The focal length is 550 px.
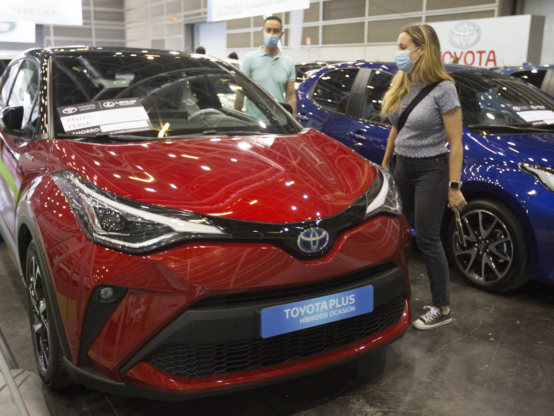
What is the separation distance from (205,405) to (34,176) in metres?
1.09

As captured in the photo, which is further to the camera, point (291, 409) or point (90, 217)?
point (291, 409)

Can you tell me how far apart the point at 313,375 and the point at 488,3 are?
38.6 ft

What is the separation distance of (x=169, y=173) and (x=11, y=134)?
1048 millimetres

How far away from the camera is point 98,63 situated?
2.65m

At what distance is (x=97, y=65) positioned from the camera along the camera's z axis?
8.64ft

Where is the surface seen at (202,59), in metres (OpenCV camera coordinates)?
(-0.41, -0.81, 2.99)

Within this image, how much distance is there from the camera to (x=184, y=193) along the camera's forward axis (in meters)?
1.74

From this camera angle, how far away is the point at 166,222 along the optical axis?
1.64m

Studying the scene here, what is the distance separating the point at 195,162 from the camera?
77.6 inches

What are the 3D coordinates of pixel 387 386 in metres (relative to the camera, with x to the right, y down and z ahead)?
(0.44, 0.71, 2.21)

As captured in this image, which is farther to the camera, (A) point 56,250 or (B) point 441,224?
(B) point 441,224

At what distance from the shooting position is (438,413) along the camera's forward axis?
80.1 inches

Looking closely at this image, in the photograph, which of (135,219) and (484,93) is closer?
(135,219)

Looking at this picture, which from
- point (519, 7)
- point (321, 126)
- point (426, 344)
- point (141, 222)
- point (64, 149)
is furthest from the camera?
point (519, 7)

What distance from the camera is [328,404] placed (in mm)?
2073

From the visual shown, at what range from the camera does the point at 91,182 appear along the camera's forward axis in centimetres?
177

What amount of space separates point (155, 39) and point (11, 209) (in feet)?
75.3

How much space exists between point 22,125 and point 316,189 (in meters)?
1.50

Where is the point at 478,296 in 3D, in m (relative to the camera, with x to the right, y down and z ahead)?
(1.13, 0.50, 3.09)

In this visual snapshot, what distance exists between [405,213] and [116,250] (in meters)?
1.62

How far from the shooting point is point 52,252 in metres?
1.76

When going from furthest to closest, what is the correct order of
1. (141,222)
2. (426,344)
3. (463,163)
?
(463,163) > (426,344) > (141,222)
